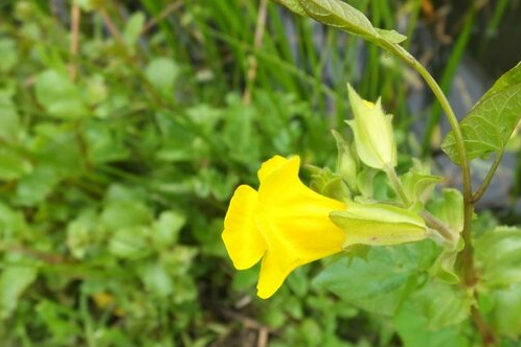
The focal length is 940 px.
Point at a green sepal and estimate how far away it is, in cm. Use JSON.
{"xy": [379, 225], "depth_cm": 19.4}
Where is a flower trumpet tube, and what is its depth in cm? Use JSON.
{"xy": [279, 225], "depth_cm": 18.8}
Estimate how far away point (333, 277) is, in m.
0.246
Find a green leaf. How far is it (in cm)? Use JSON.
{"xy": [514, 95], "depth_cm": 18.2}
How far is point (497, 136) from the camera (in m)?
0.189
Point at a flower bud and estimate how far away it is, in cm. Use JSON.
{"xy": [372, 133], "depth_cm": 20.9}
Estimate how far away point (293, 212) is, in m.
0.189
